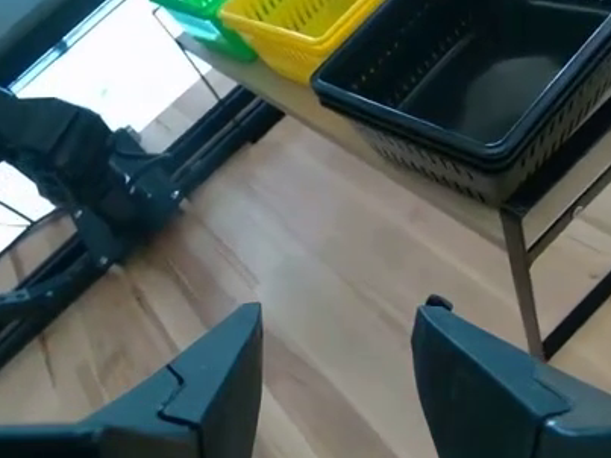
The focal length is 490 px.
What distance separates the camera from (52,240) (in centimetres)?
64.5

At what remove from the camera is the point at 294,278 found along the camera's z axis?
46.1cm

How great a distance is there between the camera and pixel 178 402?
6.1 centimetres

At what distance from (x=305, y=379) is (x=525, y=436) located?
348 millimetres

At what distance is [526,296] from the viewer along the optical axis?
26.5 centimetres

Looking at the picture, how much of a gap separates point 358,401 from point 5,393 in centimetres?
41.1

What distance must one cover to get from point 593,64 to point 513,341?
0.22 m

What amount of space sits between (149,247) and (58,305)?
0.12 m

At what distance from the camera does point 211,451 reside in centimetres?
6.1

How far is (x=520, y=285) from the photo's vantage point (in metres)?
0.26

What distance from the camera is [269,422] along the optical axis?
0.39 m

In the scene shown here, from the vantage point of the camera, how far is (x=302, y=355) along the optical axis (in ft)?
1.34

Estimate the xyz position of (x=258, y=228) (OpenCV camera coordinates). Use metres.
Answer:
(-0.050, -0.001, 0.517)

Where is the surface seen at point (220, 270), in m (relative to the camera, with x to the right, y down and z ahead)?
(-0.088, 0.043, 0.504)

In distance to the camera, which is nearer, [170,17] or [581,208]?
[581,208]

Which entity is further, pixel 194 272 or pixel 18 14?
pixel 18 14

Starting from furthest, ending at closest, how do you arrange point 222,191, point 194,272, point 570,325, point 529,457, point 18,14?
point 18,14 > point 222,191 > point 194,272 > point 570,325 > point 529,457

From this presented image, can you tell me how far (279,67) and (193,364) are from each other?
325 millimetres

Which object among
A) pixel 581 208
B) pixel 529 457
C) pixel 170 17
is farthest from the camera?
pixel 170 17

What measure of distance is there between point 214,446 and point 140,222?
1.728 ft

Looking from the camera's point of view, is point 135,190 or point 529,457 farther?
point 135,190

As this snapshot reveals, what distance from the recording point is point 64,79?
811mm

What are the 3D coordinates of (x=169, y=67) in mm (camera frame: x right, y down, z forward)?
(-214, -252, 762)
